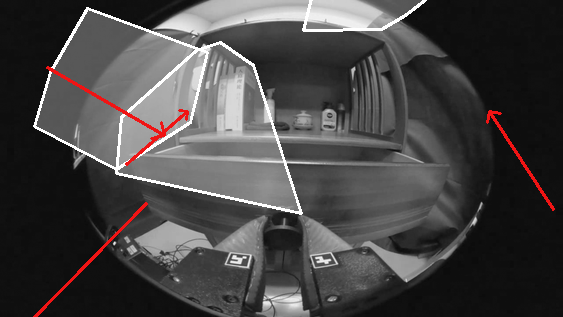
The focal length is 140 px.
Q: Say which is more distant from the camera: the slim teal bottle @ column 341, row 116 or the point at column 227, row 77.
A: The slim teal bottle @ column 341, row 116
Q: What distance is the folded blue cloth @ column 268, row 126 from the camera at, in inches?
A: 18.4 in
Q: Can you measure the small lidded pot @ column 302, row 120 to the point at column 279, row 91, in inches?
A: 7.9 in
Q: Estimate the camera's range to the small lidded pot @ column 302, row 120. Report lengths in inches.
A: 21.0 in
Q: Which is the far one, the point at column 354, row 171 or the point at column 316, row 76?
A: The point at column 316, row 76
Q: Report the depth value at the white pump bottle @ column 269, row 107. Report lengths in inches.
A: 21.4 in
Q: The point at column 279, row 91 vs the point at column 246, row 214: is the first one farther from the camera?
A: Yes
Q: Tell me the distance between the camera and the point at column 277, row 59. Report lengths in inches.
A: 18.4 in
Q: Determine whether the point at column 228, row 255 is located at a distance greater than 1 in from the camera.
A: Yes
